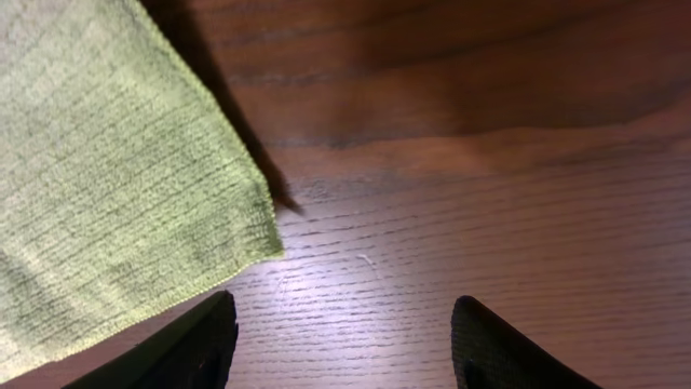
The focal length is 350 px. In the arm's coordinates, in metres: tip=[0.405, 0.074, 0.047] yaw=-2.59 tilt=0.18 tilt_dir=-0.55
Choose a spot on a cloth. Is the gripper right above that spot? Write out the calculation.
Cloth: pixel (97, 172)
Going straight down, the gripper lands at: (354, 238)
Error right in the picture ~ -0.108 m
Error up in the picture ~ 0.028 m
Picture right, in the arm's axes = (cos(yaw), sin(yaw)) = (cos(-2.59), sin(-2.59)) = (-0.852, -0.524)
Picture up, in the arm's axes = (-sin(yaw), cos(yaw)) = (0.524, -0.852)
Move = error right * picture right + error up * picture up = -0.108 * (-0.852, -0.524) + 0.028 * (0.524, -0.852) = (0.107, 0.033) m
Goal = tip + move = (0.405, 0.074) + (0.107, 0.033) = (0.512, 0.107) m
Distance to move = sqrt(0.107**2 + 0.033**2) = 0.112 m
Lined up (within 0.02 m)? 0.112 >= 0.02, so no
